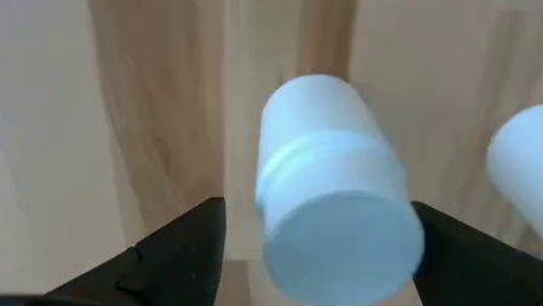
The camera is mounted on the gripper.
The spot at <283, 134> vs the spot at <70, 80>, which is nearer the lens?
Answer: The nearer one is the spot at <283, 134>.
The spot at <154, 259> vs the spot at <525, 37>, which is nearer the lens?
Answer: The nearer one is the spot at <154, 259>.
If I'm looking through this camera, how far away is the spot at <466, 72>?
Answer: 15.7 centimeters, roughly.
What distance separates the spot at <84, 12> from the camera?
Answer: Somewhere near 14.9 centimeters.
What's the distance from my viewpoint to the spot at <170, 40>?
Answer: Its depth is about 15.3 centimeters.
